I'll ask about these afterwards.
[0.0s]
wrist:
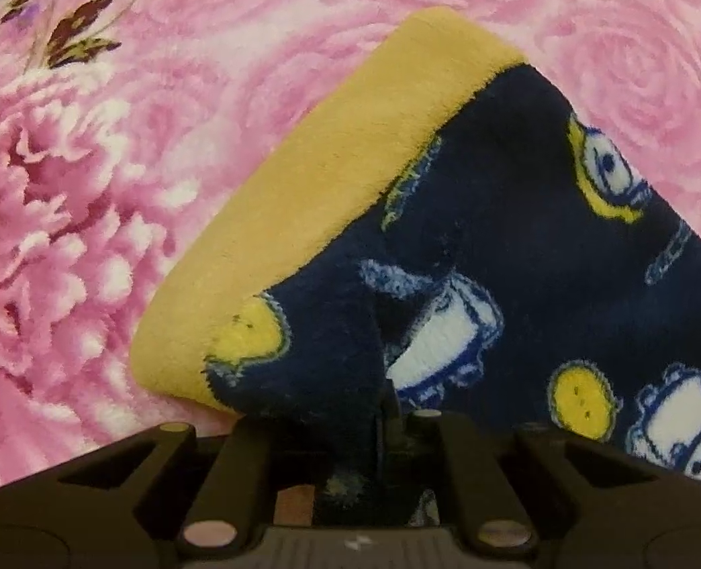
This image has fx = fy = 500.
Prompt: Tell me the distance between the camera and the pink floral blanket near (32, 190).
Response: 21.3cm

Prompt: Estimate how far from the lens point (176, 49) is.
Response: 23.6cm

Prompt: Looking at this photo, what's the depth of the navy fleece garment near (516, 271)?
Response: 17.5cm

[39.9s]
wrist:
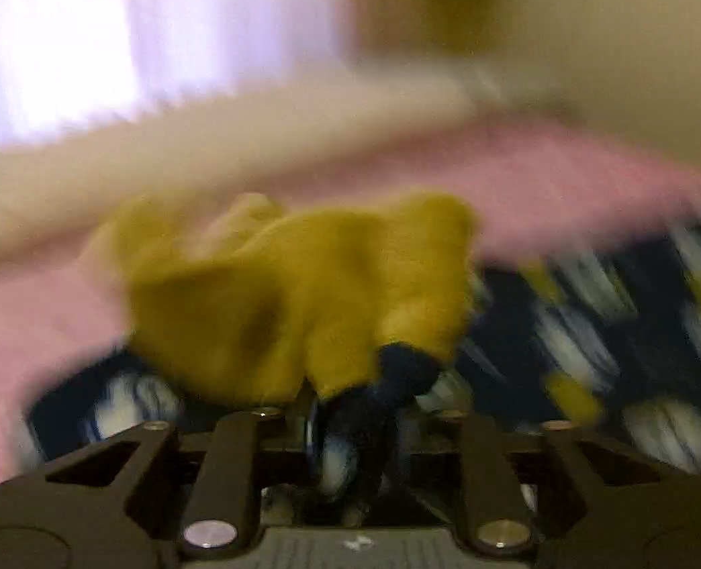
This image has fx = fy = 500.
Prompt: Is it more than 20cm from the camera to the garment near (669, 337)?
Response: yep

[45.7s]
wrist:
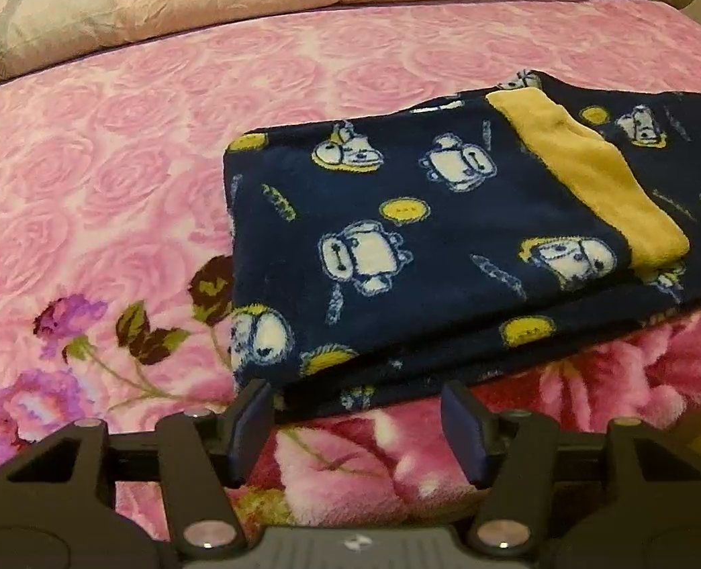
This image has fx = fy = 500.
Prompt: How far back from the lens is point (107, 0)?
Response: 66.7cm

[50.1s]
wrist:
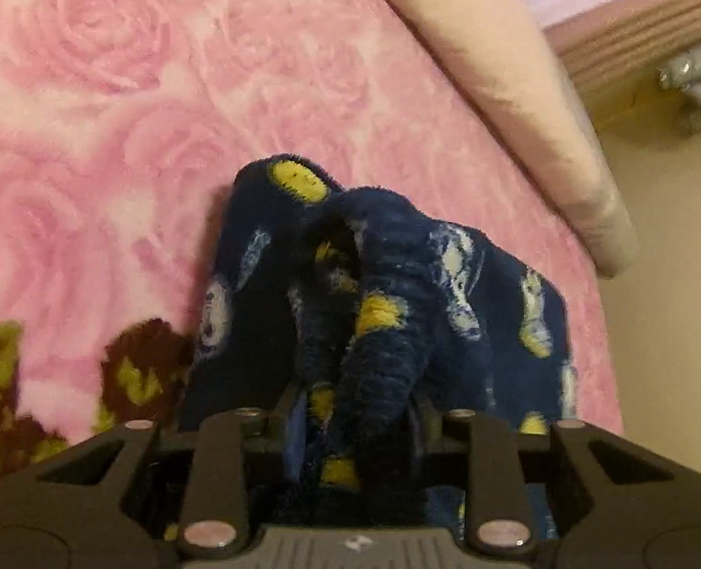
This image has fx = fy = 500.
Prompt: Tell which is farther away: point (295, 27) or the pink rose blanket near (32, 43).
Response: point (295, 27)

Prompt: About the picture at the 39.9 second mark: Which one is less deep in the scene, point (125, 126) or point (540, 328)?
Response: point (540, 328)

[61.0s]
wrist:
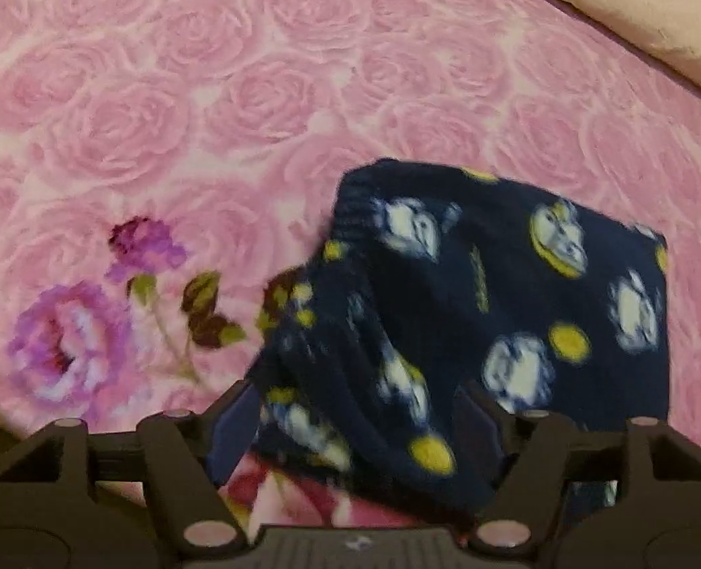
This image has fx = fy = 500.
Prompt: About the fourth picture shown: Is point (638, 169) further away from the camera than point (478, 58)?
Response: yep

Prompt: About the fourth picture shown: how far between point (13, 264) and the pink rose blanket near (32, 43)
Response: 11.4cm

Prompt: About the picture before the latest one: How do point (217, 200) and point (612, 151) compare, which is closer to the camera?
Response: point (217, 200)

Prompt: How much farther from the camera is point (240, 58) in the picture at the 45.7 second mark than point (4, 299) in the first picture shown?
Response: 42.4cm

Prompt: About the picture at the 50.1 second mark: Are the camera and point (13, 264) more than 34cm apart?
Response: nope

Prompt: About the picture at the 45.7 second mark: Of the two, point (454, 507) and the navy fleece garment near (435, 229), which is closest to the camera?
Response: point (454, 507)

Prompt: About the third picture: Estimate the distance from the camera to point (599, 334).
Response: 27.6cm

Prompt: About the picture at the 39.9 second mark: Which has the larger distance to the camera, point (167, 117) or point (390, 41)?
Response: point (390, 41)

